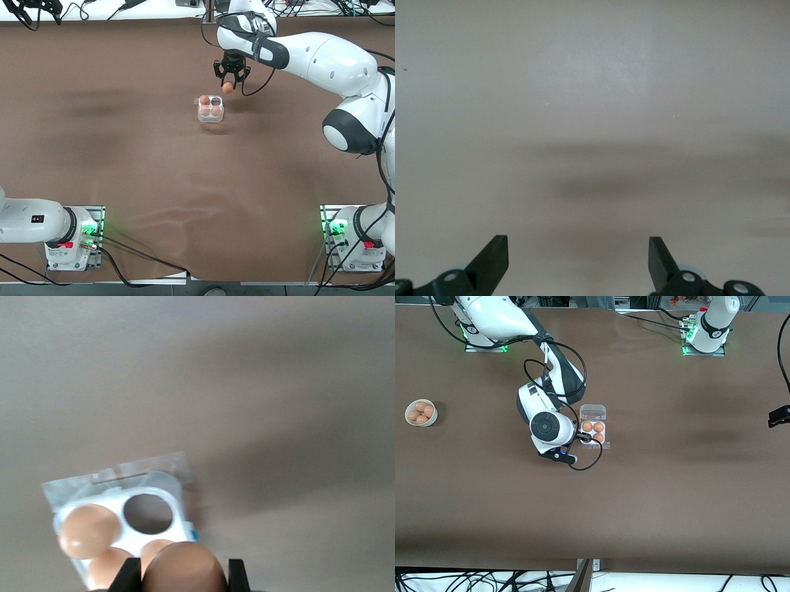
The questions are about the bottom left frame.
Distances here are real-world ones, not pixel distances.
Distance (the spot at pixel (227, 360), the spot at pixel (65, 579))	26 centimetres
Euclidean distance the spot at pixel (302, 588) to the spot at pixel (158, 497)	17 centimetres
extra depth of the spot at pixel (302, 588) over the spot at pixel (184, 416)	6 centimetres
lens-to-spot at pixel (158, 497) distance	26 centimetres
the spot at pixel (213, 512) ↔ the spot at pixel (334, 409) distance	13 centimetres
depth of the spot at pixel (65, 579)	31 centimetres
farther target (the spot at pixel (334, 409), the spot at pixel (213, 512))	The spot at pixel (213, 512)
